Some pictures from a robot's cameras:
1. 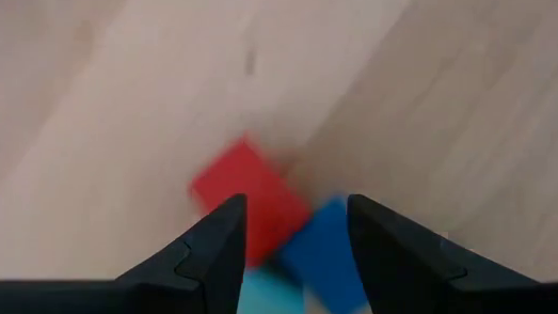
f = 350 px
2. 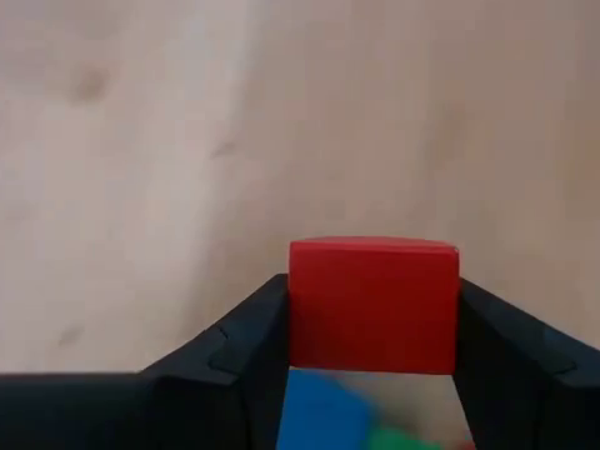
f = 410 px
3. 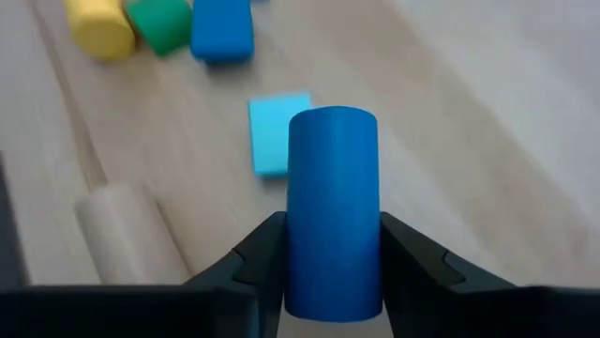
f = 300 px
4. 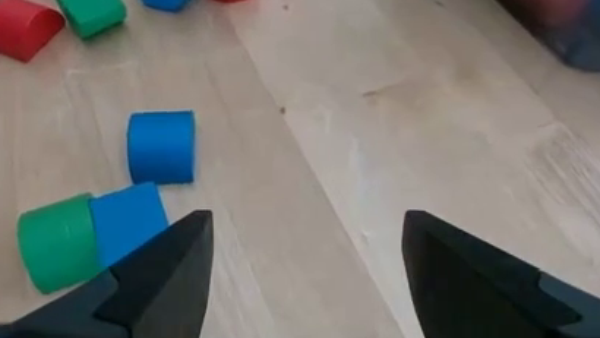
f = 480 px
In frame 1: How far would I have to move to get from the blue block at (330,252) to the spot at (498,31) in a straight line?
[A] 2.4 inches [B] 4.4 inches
B
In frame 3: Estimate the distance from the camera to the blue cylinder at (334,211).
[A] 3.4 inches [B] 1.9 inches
A
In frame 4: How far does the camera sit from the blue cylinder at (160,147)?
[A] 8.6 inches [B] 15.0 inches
A
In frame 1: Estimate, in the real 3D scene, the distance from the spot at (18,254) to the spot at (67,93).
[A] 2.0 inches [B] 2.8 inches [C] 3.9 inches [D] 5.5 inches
B
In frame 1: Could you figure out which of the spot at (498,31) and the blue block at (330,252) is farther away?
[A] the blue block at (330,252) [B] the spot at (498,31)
B
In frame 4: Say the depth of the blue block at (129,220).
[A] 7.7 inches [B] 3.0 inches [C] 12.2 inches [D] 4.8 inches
A
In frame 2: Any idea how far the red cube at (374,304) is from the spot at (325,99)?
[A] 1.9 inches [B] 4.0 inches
B
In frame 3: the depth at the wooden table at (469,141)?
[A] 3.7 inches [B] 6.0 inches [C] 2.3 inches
B
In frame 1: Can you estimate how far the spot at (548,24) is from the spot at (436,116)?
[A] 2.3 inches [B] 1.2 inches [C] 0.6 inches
A
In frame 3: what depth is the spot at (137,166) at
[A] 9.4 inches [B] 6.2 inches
B
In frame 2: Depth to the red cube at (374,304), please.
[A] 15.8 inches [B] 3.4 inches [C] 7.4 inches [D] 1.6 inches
B
